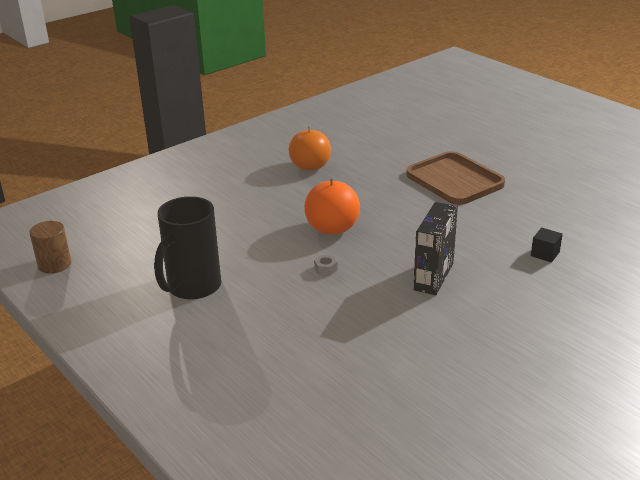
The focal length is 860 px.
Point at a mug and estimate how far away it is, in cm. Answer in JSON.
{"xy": [188, 248], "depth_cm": 99.6}
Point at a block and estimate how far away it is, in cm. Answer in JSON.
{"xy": [546, 244], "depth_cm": 107.7}
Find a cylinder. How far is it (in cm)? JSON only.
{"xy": [50, 246], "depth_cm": 106.7}
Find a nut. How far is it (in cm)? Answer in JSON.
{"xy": [325, 265], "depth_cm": 106.7}
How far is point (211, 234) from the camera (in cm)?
100.7
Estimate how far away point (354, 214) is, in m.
1.124
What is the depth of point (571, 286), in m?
1.042
